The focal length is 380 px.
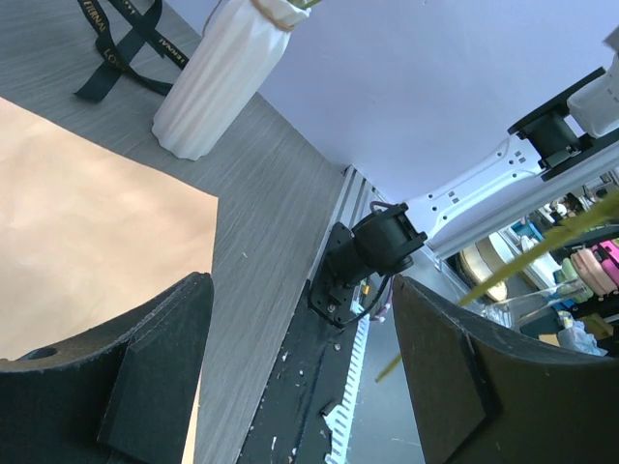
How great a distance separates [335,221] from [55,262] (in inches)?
17.36

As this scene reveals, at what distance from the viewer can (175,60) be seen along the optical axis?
596 millimetres

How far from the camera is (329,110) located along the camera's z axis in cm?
75.6

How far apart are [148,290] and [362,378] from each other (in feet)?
1.01

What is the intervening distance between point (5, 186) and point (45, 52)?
203 millimetres

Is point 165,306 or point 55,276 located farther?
point 55,276

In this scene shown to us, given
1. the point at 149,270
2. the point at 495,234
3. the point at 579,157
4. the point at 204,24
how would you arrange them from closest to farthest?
the point at 149,270
the point at 579,157
the point at 204,24
the point at 495,234

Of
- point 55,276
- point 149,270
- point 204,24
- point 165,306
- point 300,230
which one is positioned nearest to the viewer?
point 165,306

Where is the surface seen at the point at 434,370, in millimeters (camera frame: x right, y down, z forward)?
(33, 36, 100)

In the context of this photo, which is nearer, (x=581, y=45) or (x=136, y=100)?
(x=136, y=100)

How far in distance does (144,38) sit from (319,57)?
29.7cm

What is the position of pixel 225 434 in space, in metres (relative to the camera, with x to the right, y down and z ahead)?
(-0.081, 0.191, 0.359)

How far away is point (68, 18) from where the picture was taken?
0.49 m

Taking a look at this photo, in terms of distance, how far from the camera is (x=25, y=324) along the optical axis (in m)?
0.30

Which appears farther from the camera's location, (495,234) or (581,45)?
(495,234)

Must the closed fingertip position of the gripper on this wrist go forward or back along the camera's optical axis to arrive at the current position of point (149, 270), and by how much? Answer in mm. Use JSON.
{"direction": "forward", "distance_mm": 242}

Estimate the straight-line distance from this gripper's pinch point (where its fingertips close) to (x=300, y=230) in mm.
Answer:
451

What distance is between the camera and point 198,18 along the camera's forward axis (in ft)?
2.28

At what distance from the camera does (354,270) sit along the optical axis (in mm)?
557

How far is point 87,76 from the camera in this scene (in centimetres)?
46.5

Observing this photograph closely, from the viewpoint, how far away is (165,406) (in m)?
0.10

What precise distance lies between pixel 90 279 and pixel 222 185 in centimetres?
23.0

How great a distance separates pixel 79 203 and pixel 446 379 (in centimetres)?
39.4

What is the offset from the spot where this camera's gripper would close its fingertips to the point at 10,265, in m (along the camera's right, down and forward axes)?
(-0.245, 0.008, 0.161)

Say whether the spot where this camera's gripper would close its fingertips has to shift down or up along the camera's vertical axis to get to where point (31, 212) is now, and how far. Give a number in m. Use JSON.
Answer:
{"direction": "up", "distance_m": 0.038}

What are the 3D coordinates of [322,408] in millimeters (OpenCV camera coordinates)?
(14, 207, 448)

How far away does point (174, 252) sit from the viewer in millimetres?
421
